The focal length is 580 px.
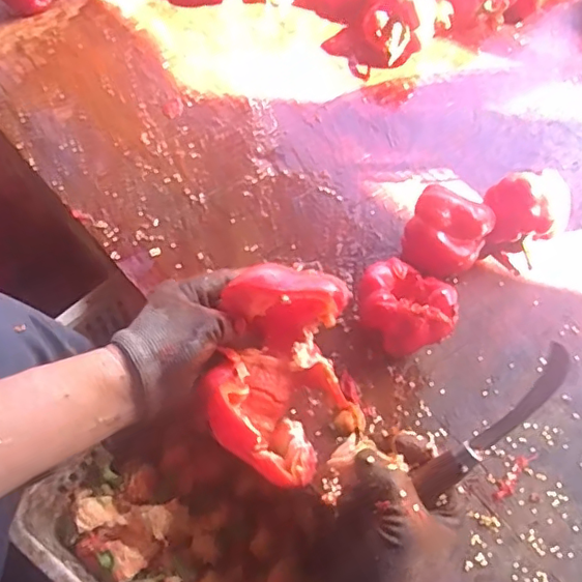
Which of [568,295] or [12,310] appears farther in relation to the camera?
[568,295]

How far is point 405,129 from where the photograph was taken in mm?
746

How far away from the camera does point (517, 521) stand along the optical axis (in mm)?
497

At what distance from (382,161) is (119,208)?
0.32 m

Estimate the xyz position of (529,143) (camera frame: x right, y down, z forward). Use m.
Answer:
(0.297, -0.181, 0.741)

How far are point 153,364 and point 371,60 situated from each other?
0.57 m

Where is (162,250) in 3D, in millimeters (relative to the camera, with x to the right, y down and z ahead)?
(-142, -43, 646)

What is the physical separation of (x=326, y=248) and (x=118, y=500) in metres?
0.37

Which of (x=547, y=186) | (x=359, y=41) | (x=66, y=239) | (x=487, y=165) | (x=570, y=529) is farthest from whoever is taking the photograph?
(x=66, y=239)

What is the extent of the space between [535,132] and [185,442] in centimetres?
58.4

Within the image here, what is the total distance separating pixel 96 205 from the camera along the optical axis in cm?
67.6

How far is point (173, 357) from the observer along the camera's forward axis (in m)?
0.40

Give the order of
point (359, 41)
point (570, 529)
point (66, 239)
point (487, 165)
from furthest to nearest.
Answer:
1. point (66, 239)
2. point (359, 41)
3. point (487, 165)
4. point (570, 529)

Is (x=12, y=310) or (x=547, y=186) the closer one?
(x=12, y=310)

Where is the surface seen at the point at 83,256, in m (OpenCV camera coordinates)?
(-0.326, -0.052, 0.921)

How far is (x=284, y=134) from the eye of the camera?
2.411ft

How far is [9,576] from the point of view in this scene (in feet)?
2.40

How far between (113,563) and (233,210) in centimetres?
41.2

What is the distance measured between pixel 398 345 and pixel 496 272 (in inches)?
6.97

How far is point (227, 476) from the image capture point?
65.7 centimetres

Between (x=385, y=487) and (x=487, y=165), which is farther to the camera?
(x=487, y=165)

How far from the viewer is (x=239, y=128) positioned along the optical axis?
738 mm

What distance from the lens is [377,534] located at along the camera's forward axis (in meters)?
0.35
